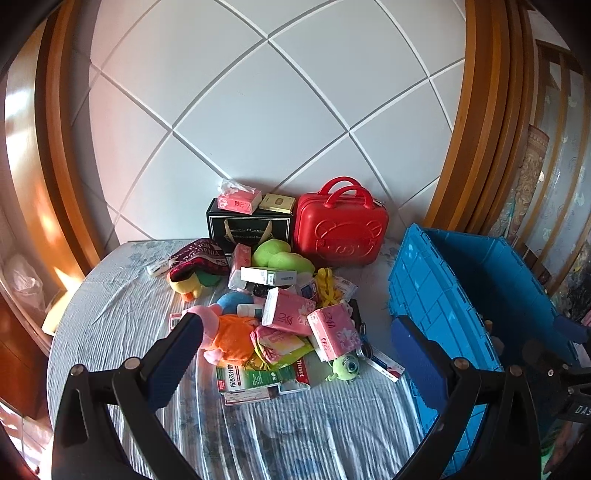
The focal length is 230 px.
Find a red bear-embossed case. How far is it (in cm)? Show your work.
Position in the image: (342, 229)
Edge pixels: (294, 219), (388, 223)
Apparent span = sqrt((388 - 294)^2 + (223 - 219)^2) = 94 px
Physical span ≈ 30.5 cm
Distance = focal length * physical span / apparent span = 230 * 30.5 / 94 = 74.6 cm
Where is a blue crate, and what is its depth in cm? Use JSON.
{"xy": [436, 295], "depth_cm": 36.8}
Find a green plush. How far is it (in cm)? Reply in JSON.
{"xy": [281, 257], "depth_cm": 65.3}
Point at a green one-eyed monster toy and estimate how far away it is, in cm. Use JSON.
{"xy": [345, 367], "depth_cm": 46.2}
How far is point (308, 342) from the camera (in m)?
0.533
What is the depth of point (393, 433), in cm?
36.2
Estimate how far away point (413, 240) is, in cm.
47.3
